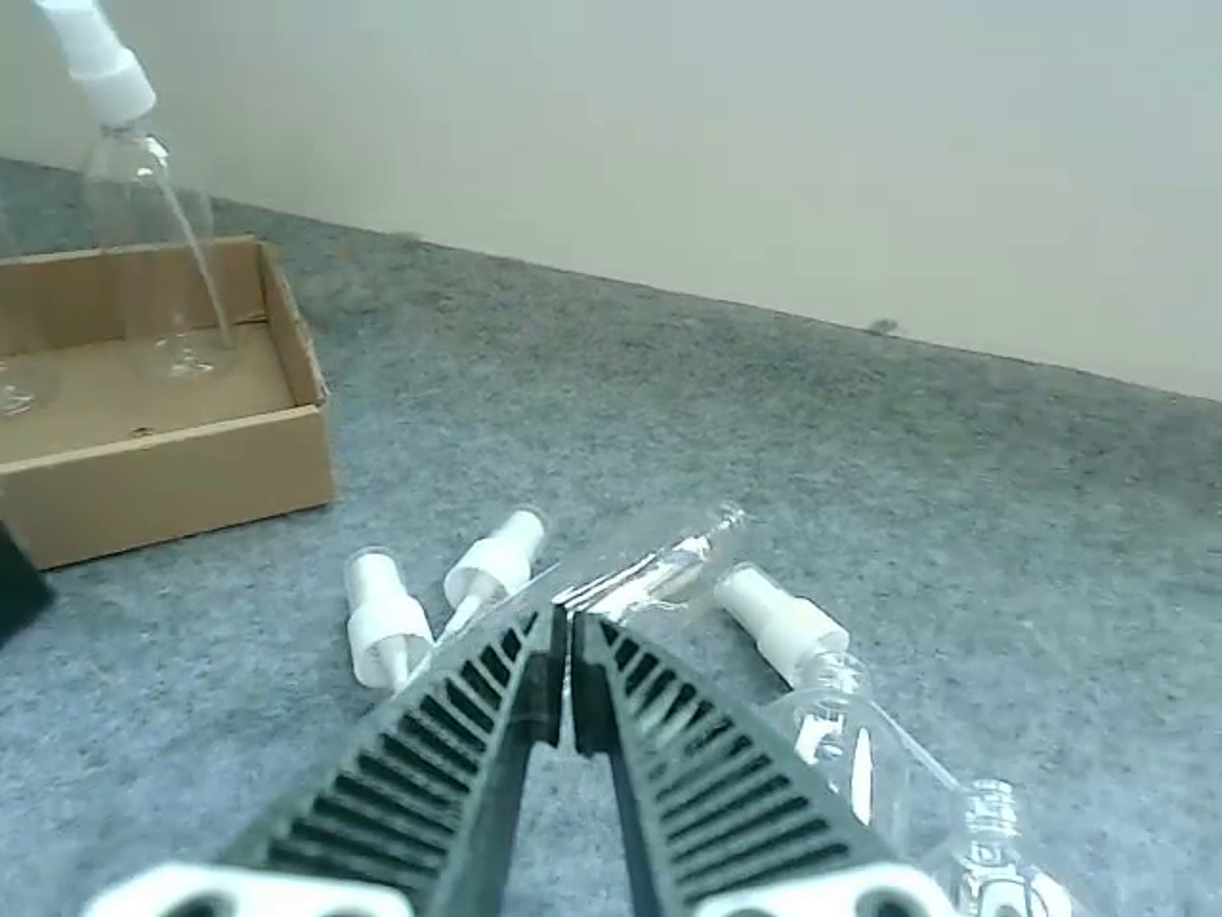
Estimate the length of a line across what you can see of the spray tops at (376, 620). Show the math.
True size ≈ 2.2 cm
Endpoints: (347, 622), (425, 619)
Size in pixels = √((425 - 347)² + (622 - 619)²) = 78 px
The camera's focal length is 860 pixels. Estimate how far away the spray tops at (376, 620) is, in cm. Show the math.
Distance from the camera = focal length · true size / size in pixels = 860 · 2.2 / 78 = 24.3 cm
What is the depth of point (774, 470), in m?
0.349
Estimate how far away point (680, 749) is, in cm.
9.7
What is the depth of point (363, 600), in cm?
25.2
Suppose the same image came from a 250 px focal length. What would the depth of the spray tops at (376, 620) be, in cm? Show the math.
Distance from the camera = focal length · true size / size in pixels = 250 · 2.2 / 78 = 7.1 cm
